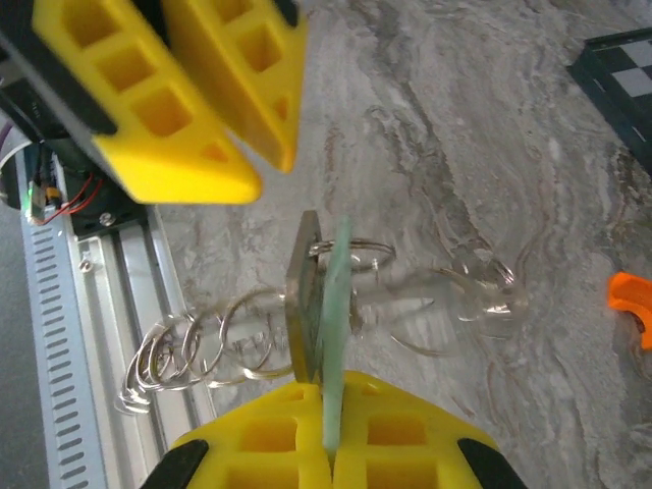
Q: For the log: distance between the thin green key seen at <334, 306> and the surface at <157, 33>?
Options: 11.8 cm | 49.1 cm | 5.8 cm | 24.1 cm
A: 11.8 cm
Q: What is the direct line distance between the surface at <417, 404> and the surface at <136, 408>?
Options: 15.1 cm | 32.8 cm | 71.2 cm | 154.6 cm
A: 32.8 cm
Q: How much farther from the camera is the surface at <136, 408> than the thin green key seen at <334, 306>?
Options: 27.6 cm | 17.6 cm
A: 27.6 cm
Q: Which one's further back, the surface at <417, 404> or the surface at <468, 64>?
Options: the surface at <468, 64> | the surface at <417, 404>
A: the surface at <468, 64>
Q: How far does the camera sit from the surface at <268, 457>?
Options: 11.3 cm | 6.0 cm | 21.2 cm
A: 6.0 cm
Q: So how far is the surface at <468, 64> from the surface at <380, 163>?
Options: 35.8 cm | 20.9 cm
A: 20.9 cm
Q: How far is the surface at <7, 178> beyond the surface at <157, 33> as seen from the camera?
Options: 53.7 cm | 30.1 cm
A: 30.1 cm
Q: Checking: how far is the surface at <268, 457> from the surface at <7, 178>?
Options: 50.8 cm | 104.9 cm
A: 50.8 cm
